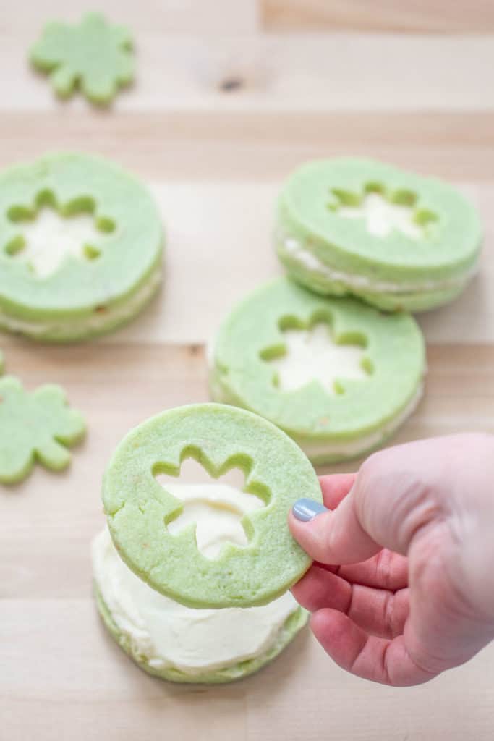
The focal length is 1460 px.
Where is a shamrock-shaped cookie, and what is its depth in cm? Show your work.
Pixel: (86, 57)
Opposite edges: (32, 48), (133, 65)
Size in the image = sqrt((133 - 32)**2 + (65 - 48)**2) = 102 px
Physical size ~ 4.3 cm
Distance = focal length * physical size / size in the image = 1460 * 4.3 / 102 = 61.5 cm
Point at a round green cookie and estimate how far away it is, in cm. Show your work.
Pixel: (160, 507)
Opposite edges: (130, 432), (294, 583)
Size in the image = sqrt((294 - 130)**2 + (583 - 432)**2) = 223 px
Physical size ~ 6.6 cm
Distance = focal length * physical size / size in the image = 1460 * 6.6 / 223 = 43.2 cm
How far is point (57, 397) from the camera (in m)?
0.525
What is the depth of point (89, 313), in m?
0.537
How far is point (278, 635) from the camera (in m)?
0.479
